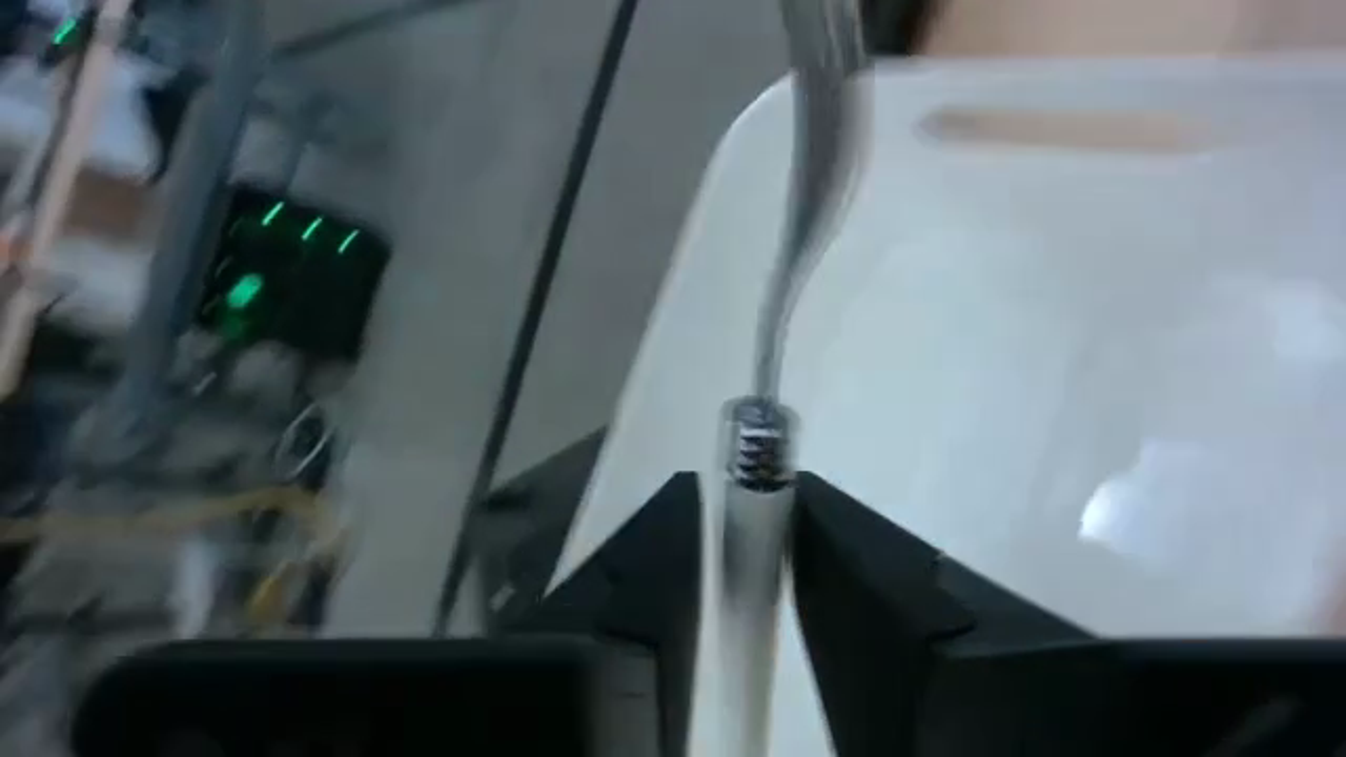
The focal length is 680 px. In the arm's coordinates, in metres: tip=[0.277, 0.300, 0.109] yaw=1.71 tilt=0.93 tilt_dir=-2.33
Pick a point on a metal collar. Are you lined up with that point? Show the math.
Metal collar: pixel (758, 442)
Going straight down, the gripper lands at: (969, 550)
Error right in the picture ≈ 0.014 m (measured parallel to the ground, though from here the point appears left of the landing spot)
Error up in the picture ≈ 0.005 m
Picture right, in the arm's axes = (cos(yaw), sin(yaw)) = (cos(1.71), sin(1.71)) = (-0.139, 0.990)
Picture up, in the arm's axes = (-sin(yaw), cos(yaw)) = (-0.990, -0.139)
Move = error right · picture right + error up · picture up = 0.014 · (-0.139, 0.990) + 0.005 · (-0.990, -0.139) = (-0.007, 0.013) m
Goal = tip + move = (0.277, 0.300) + (-0.007, 0.013) = (0.270, 0.313) m
Length of the move = √((-0.007)² + 0.013²) = 0.015 m
Lined up (within 0.02 m)? 0.015 < 0.02, so yes
